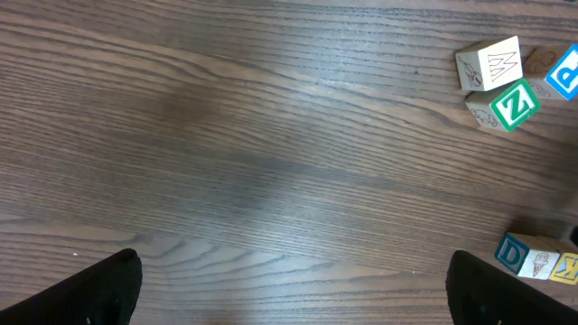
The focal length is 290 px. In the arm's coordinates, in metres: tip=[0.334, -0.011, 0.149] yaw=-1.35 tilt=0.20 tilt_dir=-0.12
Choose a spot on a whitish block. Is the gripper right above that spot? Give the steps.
Whitish block: at (489, 66)
Going straight down, the gripper lands at: (276, 153)
Offset right in the image ≈ 0.151 m
Offset up in the image ≈ 0.072 m
Image right, in the arm's axes = (cos(yaw), sin(yaw)) = (cos(-1.35), sin(-1.35)) = (0.219, -0.976)
Image up, in the arm's axes = (-sin(yaw), cos(yaw)) = (0.976, 0.219)
Move = offset right × image right + offset up × image up = 0.151 × (0.219, -0.976) + 0.072 × (0.976, 0.219) = (0.103, -0.132) m
Goal = tip + move = (0.334, -0.011) + (0.103, -0.132) = (0.437, -0.143) m
Length of the move = √(0.103² + (-0.132)²) = 0.167 m
Lined up (within 0.02 m)? 0.167 ≥ 0.02, so no
